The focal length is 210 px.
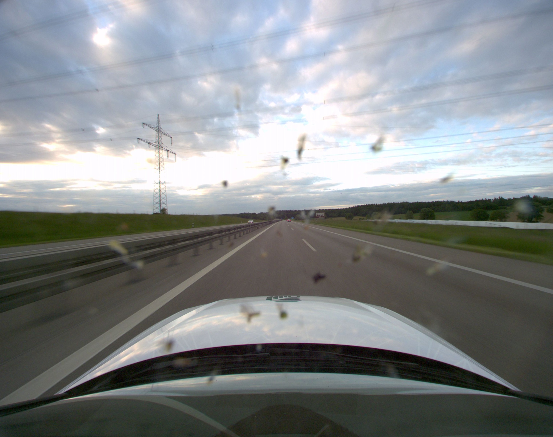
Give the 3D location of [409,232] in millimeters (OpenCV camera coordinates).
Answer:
(10859, 1277, 17450)

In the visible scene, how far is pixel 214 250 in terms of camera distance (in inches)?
422

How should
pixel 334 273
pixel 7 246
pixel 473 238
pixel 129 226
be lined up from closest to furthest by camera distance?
pixel 334 273
pixel 473 238
pixel 7 246
pixel 129 226

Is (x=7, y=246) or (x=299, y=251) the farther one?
(x=7, y=246)

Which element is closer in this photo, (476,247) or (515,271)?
(515,271)

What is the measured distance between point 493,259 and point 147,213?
5820 centimetres

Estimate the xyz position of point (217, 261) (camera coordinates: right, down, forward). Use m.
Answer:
(-2.27, 1.59, 7.45)

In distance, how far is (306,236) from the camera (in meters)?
17.9

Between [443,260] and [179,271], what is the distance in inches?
352

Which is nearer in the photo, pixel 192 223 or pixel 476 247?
pixel 476 247

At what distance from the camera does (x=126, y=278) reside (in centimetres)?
605

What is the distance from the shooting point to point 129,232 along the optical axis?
27876 millimetres

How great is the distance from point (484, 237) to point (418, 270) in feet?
30.0

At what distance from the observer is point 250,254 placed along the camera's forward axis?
888 cm

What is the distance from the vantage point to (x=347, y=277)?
5.49m

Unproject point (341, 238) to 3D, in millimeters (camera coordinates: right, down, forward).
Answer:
(4585, 1581, 15537)

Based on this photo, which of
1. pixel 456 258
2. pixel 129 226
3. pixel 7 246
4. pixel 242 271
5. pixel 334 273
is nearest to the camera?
pixel 334 273

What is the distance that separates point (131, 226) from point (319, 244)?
3265cm

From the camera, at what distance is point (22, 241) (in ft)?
54.9

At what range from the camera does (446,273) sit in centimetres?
552

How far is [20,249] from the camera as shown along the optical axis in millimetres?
13244

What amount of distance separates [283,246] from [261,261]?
4.27m

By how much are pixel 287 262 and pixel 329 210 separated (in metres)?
58.0
